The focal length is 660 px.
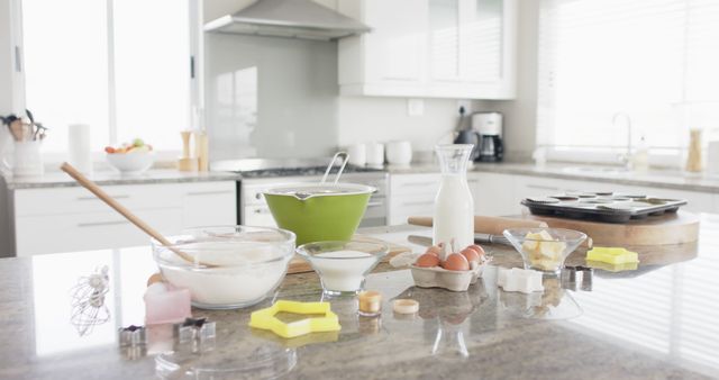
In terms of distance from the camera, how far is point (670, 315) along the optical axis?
1.10 metres

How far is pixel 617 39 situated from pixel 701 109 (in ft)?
2.58

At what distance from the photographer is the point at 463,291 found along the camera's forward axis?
4.00 feet

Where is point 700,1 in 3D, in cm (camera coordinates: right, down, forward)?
(200, -110, 388)

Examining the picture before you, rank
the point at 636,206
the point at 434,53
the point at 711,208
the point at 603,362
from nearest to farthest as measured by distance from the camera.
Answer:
1. the point at 603,362
2. the point at 636,206
3. the point at 711,208
4. the point at 434,53

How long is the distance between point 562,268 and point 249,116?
10.7ft

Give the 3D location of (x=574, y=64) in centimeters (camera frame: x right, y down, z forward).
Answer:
(153, -89, 470)

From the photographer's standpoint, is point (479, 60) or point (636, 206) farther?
point (479, 60)

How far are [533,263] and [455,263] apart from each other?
23 centimetres

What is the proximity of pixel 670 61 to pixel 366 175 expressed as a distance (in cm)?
200

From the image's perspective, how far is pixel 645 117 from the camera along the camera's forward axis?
424cm

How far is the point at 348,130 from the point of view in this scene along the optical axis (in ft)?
15.5

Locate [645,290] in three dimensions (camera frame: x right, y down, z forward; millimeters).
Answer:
(543, 191, 1258)

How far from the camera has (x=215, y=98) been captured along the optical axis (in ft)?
13.8

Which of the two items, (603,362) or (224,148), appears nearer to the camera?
(603,362)

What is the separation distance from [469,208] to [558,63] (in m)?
3.74

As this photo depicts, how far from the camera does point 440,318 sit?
41.3 inches

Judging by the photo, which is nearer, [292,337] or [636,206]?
[292,337]

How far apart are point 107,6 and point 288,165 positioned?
58.6 inches

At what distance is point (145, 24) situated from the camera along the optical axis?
13.4ft

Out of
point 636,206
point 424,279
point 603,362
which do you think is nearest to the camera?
point 603,362

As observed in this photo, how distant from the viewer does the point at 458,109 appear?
5.22 meters

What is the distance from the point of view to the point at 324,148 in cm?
466
